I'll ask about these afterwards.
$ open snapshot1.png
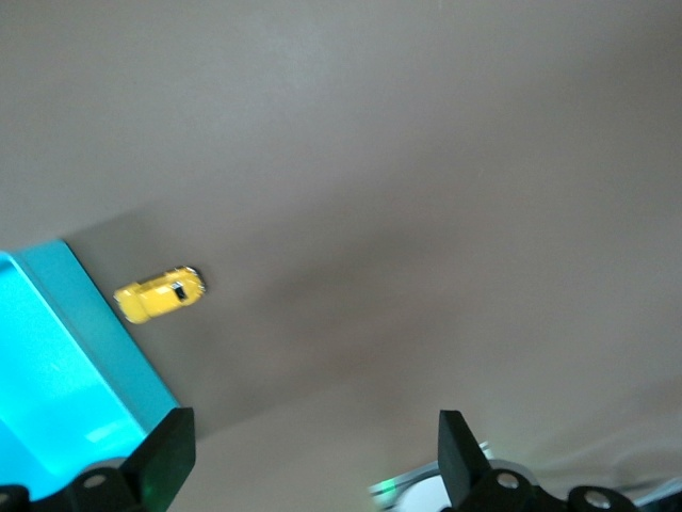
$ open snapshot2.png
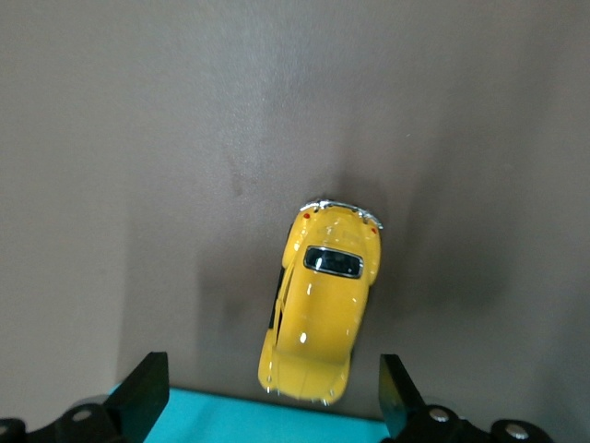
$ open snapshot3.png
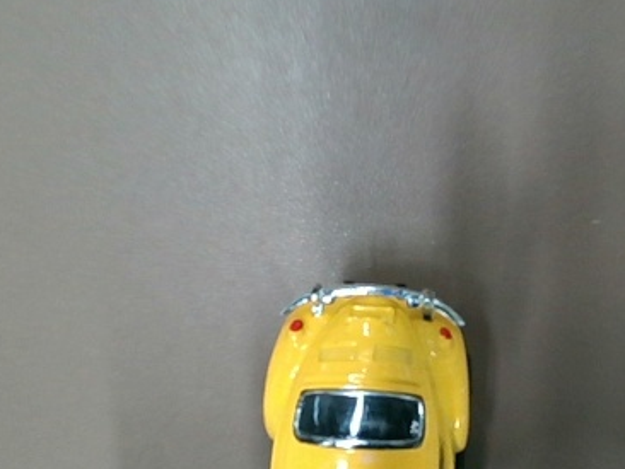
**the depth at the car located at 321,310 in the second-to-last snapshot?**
5.9 in.

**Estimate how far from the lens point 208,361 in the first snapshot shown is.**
22.4 in.

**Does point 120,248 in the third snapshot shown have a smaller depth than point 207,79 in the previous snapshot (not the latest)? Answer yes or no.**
No.

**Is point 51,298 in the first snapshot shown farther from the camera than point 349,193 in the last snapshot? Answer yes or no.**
Yes.

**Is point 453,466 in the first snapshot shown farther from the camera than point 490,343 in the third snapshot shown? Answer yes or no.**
No.

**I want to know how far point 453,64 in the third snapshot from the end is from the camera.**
18.8 in.

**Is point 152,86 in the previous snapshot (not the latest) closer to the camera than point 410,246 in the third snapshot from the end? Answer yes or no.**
Yes.

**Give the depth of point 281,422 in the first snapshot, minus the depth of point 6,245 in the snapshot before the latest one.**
16.3 in.

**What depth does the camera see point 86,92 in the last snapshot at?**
7.5 in.

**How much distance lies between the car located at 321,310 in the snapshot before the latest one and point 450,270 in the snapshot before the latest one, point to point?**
3.0 in.

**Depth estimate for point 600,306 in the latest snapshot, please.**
6.8 in.

